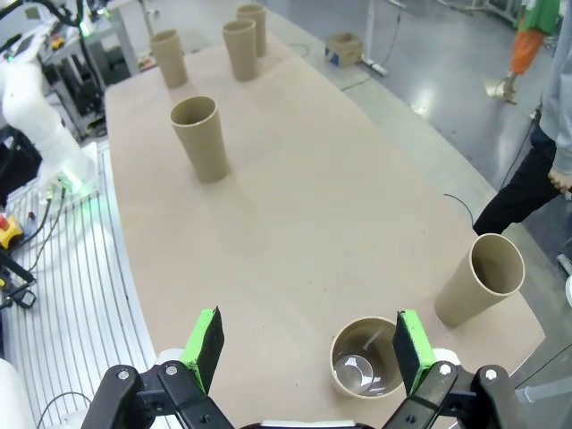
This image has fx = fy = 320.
What's the depth to the spot at x=455, y=295 in meters? -> 0.394 m.
What's the camera's distance to the spot at x=89, y=177 in meters? -> 0.861 m.
Checking: how far is the spot at x=240, y=396 from my camera right now in meters? -> 0.422 m.
Estimate the distance from the camera to the spot at x=53, y=25. Use meters. -> 1.973 m.
Relative to the camera, is the spot at x=500, y=264 farther off than the spot at x=111, y=411? -> Yes.
